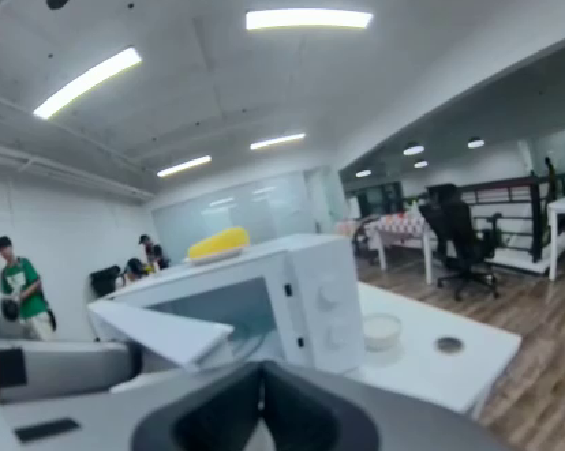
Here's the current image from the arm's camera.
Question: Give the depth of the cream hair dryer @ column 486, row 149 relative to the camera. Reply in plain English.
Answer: No cream hair dryer in view, so I can't say.

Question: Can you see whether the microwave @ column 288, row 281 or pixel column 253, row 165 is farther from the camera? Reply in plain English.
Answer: Between the microwave @ column 288, row 281 and pixel column 253, row 165, the more distant from the lens is pixel column 253, row 165.

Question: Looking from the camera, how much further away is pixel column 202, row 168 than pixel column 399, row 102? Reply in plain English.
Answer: Along the viewing axis, pixel column 202, row 168 lies beyond pixel column 399, row 102 by 2.29 m.

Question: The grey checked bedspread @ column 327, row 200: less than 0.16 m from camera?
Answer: I can't tell, because I don't see any grey checked bedspread.

